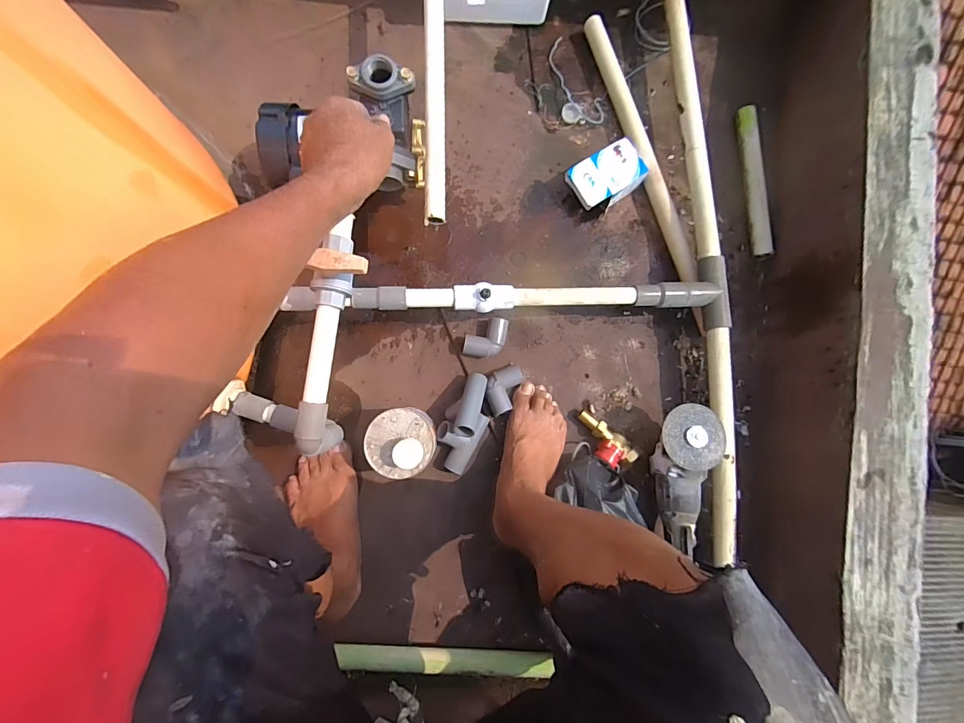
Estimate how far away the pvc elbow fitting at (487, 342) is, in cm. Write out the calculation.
Edges: (464, 337), (506, 337)
True size ≈ 7.1 cm
Apparent size = 506 - 464 = 42 px
Focal length ≈ 410 px
Depth = focal length · true size / apparent size = 410 · 7.1 / 42 = 69.3 cm
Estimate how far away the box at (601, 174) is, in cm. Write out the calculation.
Edges: (576, 197), (639, 154)
True size ≈ 13.4 cm
Apparent size = √((639 - 576)² + (197 - 154)²) = 76 px
Depth = focal length · true size / apparent size = 410 · 13.4 / 76 = 72.3 cm
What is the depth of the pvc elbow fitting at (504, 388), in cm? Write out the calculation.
Edges: (512, 364), (491, 416)
True size ≈ 9.3 cm
Apparent size = √((512 - 491)² + (416 - 364)²) = 56 px
Depth = focal length · true size / apparent size = 410 · 9.3 / 56 = 68.1 cm
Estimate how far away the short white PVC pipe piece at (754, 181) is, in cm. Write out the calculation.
Edges: (744, 105), (762, 257)
True size ≈ 27.8 cm
Apparent size = √((762 - 744)² + (257 - 105)²) = 153 px
Depth = focal length · true size / apparent size = 410 · 27.8 / 153 = 74.5 cm
